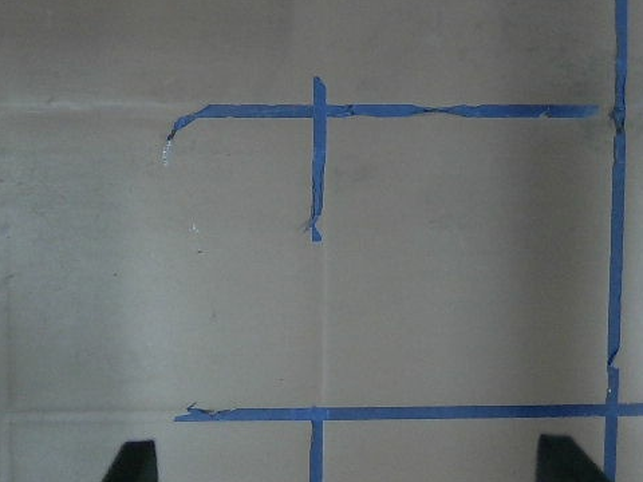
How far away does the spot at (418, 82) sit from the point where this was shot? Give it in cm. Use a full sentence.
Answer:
The z-distance from the camera to the spot at (418, 82) is 49.0 cm.
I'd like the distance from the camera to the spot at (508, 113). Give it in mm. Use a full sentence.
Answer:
In camera coordinates, the spot at (508, 113) has a depth of 496 mm.
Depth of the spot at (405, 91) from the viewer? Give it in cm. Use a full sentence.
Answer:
The spot at (405, 91) sits 48.9 cm from the camera.
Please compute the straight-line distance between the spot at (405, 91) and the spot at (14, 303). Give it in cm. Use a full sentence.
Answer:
The distance separating the spot at (405, 91) and the spot at (14, 303) is roughly 34.8 cm.
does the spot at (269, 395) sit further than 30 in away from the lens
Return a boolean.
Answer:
false
